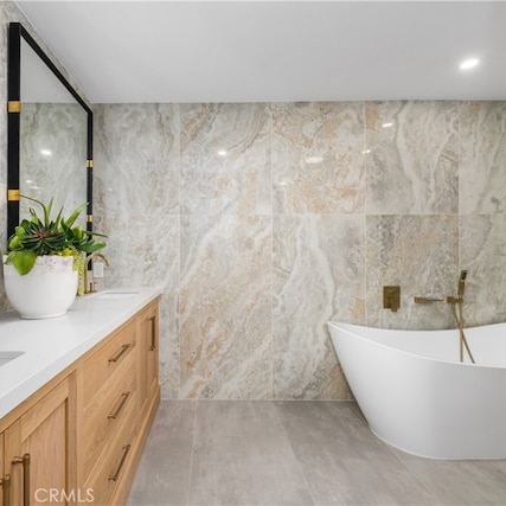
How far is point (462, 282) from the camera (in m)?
2.79
